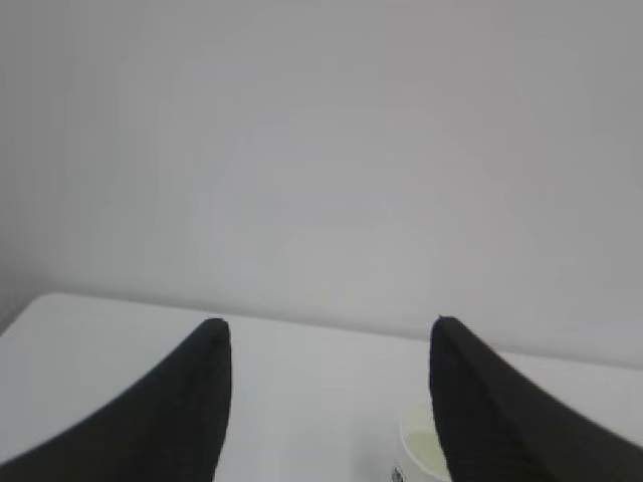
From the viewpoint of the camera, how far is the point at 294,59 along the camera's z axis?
0.567 meters

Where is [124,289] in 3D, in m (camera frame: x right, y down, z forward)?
(-0.287, 0.095, 0.723)

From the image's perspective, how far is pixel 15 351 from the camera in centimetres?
60.9

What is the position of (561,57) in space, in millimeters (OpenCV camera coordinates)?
(266, -185, 553)

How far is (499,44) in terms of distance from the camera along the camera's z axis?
1.799 feet

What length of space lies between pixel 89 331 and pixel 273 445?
29.8 centimetres

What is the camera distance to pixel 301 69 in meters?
0.571

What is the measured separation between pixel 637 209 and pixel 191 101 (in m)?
0.575

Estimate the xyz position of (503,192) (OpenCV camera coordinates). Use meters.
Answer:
(0.232, -0.041, 0.632)

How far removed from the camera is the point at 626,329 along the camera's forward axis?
723mm

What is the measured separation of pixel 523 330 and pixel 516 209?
0.665ft

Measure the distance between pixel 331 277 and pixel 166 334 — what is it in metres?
0.239

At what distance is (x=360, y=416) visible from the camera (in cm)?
60.0

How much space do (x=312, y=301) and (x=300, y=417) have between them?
0.179 m

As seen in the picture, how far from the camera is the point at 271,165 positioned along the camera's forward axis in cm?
62.9

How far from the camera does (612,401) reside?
69.6 cm

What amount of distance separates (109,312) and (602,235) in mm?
679

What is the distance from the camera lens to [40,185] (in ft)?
2.152
